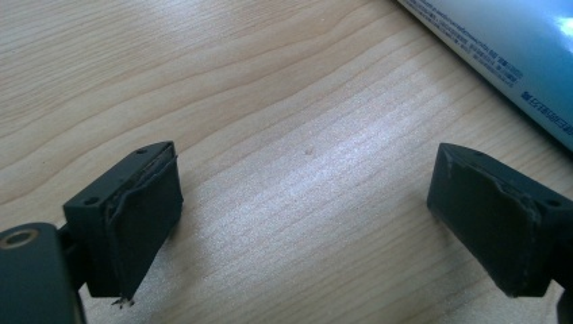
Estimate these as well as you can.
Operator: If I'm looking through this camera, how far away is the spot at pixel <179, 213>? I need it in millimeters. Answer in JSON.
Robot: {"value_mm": 100}
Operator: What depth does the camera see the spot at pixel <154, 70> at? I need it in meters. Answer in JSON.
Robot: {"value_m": 0.125}
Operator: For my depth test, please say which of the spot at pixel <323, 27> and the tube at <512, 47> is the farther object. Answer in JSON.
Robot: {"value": "spot at pixel <323, 27>"}
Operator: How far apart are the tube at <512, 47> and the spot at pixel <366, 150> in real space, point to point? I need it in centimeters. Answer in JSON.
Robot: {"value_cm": 6.5}
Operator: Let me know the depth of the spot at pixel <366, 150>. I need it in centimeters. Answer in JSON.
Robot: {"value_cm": 11.3}
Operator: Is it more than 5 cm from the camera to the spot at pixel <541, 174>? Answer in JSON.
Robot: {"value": true}
